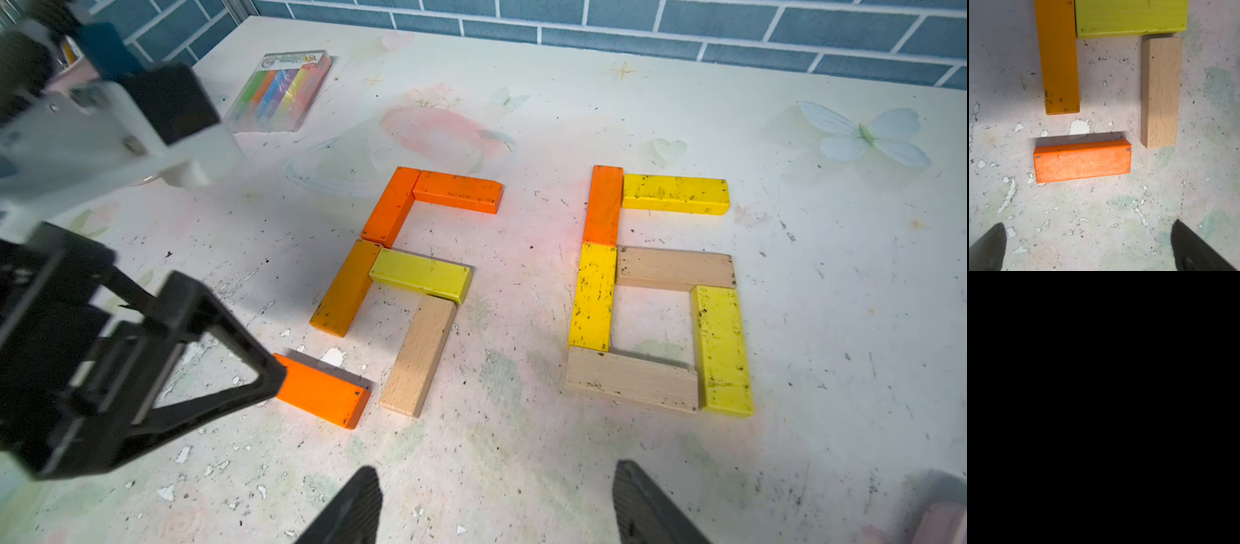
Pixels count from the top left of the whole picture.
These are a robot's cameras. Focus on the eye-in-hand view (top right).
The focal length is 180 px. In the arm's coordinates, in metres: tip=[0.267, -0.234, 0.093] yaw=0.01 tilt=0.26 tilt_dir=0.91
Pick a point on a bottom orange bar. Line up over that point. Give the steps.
Bottom orange bar: pixel (1082, 161)
Spot straight below the gripper: (1075, 165)
Error right in the picture ≈ 0.006 m
Error up in the picture ≈ 0.004 m
Picture right, in the arm's axes = (cos(yaw), sin(yaw)) = (cos(0.01), sin(0.01)) = (1.000, 0.010)
Picture up, in the arm's axes = (-sin(yaw), cos(yaw)) = (-0.010, 1.000)
Move = error right * picture right + error up * picture up = 0.006 * (1.000, 0.010) + 0.004 * (-0.010, 1.000) = (0.006, 0.004) m
Goal = tip + move = (0.267, -0.234) + (0.006, 0.004) = (0.273, -0.230) m
Distance to move = sqrt(0.006^2 + 0.004^2) = 0.007 m
Lined up before moving (within 0.02 m)? 0.007 < 0.02, so yes
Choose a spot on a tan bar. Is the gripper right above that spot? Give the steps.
Tan bar: pixel (1160, 90)
Spot straight below the gripper: (1075, 165)
Error right in the picture ≈ 0.075 m
Error up in the picture ≈ 0.061 m
Picture right, in the arm's axes = (cos(yaw), sin(yaw)) = (cos(0.01), sin(0.01)) = (1.000, 0.010)
Picture up, in the arm's axes = (-sin(yaw), cos(yaw)) = (-0.010, 1.000)
Move = error right * picture right + error up * picture up = 0.075 * (1.000, 0.010) + 0.061 * (-0.010, 1.000) = (0.074, 0.062) m
Goal = tip + move = (0.267, -0.234) + (0.074, 0.062) = (0.341, -0.172) m
Distance to move = sqrt(0.074^2 + 0.062^2) = 0.097 m
Lined up (within 0.02 m)? 0.097 >= 0.02, so no
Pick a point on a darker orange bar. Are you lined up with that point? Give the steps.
Darker orange bar: pixel (1058, 47)
Spot straight below the gripper: (1075, 165)
Error right in the picture ≈ -0.011 m
Error up in the picture ≈ 0.093 m
Picture right, in the arm's axes = (cos(yaw), sin(yaw)) = (cos(0.01), sin(0.01)) = (1.000, 0.010)
Picture up, in the arm's axes = (-sin(yaw), cos(yaw)) = (-0.010, 1.000)
Move = error right * picture right + error up * picture up = -0.011 * (1.000, 0.010) + 0.093 * (-0.010, 1.000) = (-0.012, 0.093) m
Goal = tip + move = (0.267, -0.234) + (-0.012, 0.093) = (0.255, -0.141) m
Distance to move = sqrt((-0.012)^2 + 0.093^2) = 0.094 m
Lined up (within 0.02 m)? 0.094 >= 0.02, so no
